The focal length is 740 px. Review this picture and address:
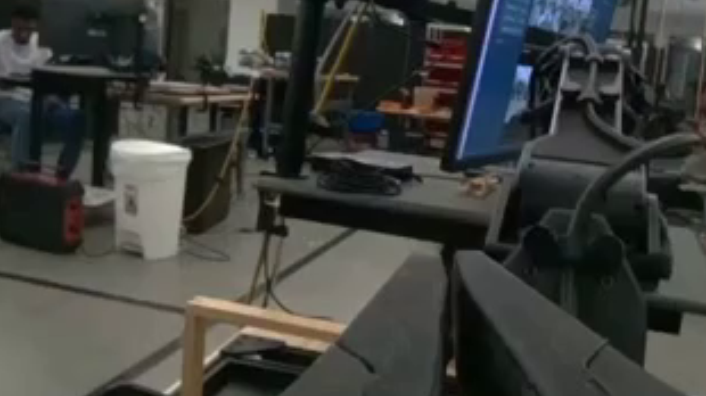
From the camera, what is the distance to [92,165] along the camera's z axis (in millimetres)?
4654

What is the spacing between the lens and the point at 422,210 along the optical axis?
1.203 meters

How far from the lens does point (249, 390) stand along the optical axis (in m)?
0.823

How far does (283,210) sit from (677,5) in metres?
4.672

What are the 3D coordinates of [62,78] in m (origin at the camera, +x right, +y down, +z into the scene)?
(-1.711, -0.710, 4.380)

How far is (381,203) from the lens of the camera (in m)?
1.231

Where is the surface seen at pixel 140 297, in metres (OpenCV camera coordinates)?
(-0.983, 0.454, 3.489)

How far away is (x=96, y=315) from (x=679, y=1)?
14.087 feet

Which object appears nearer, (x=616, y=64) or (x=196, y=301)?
(x=616, y=64)

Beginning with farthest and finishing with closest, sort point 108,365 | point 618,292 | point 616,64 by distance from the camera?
1. point 108,365
2. point 616,64
3. point 618,292

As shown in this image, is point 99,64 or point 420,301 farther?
point 99,64

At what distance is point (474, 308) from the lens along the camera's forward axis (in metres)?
0.087

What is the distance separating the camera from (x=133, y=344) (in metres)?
2.980

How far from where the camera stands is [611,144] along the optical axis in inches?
17.16

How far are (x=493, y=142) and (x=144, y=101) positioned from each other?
3.975 meters

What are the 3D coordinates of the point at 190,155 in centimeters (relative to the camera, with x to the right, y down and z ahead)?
(-89.2, -23.7, 409.4)

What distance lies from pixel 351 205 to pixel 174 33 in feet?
14.976

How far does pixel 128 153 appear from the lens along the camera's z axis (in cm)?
393.0

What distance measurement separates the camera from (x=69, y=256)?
13.121 ft

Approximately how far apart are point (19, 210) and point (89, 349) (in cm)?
150.0

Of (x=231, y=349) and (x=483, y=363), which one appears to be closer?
(x=483, y=363)

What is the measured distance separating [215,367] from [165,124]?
14.987 feet

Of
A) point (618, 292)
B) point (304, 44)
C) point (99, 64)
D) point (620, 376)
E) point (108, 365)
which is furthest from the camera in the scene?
point (99, 64)
